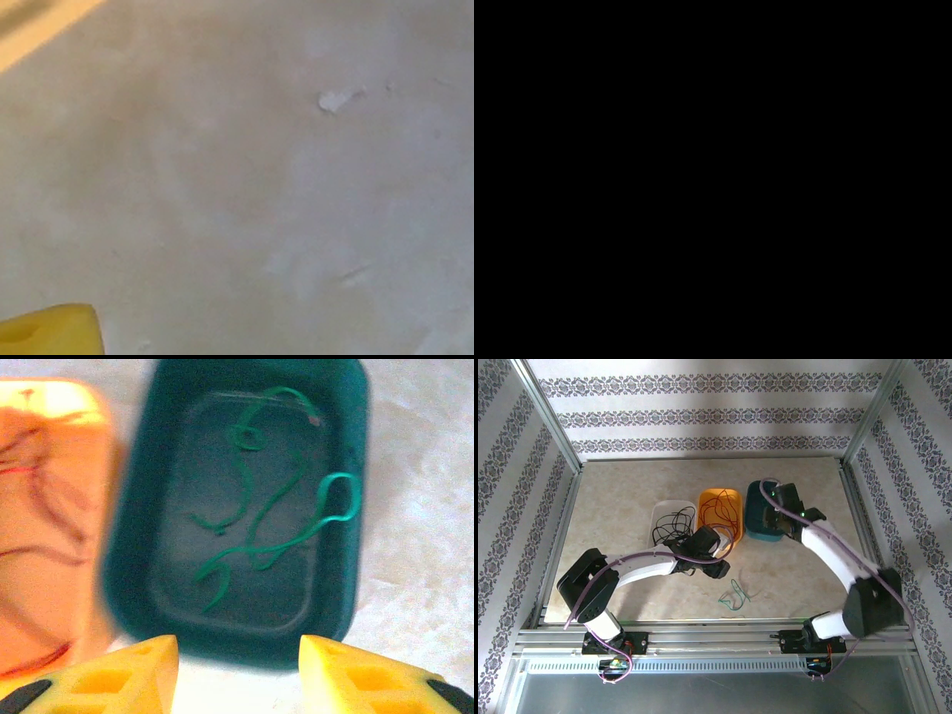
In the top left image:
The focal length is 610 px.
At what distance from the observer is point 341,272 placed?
0.148 meters

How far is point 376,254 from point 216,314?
41 millimetres

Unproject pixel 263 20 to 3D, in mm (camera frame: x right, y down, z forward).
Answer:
(7, -39, 147)

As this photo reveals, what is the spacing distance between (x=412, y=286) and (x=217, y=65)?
72 mm

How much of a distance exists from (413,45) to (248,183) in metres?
0.055

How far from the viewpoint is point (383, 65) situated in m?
0.148

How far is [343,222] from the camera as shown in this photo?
14.8cm

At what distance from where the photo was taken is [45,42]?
143mm

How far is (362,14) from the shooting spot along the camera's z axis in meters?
0.148

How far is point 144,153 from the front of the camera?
145mm

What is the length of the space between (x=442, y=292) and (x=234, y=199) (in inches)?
2.24

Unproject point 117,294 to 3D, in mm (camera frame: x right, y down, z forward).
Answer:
(-27, 26, 145)

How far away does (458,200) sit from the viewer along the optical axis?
149 mm

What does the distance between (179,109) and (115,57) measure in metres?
0.019

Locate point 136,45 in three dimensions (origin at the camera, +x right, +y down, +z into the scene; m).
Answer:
(-0.024, -0.032, 0.145)

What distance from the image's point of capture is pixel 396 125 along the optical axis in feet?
0.487

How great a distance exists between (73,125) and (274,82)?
0.158 feet

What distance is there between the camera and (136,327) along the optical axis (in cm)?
14.6
